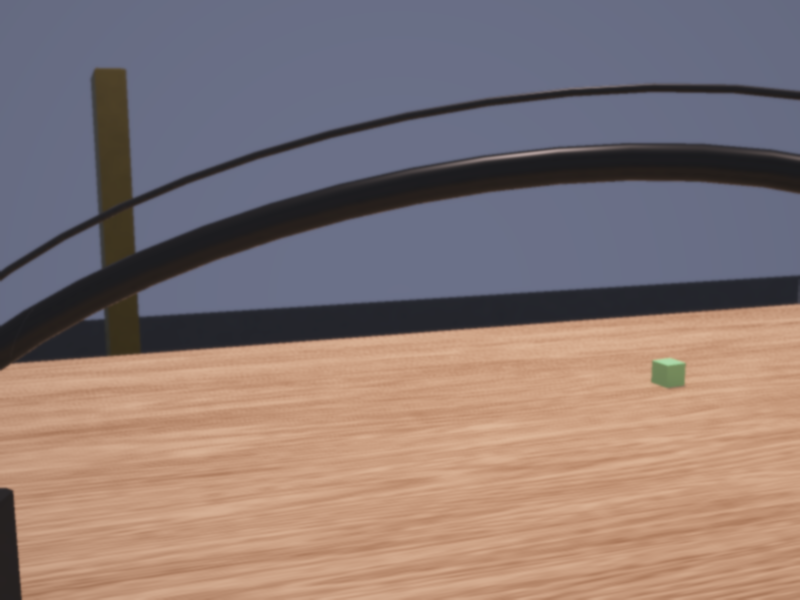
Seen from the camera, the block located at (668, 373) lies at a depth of 27 inches.
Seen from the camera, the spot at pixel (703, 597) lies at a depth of 15 inches.
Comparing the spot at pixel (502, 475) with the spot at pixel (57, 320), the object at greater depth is the spot at pixel (502, 475).
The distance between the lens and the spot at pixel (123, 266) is 12 inches.
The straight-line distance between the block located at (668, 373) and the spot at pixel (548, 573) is 13 inches.
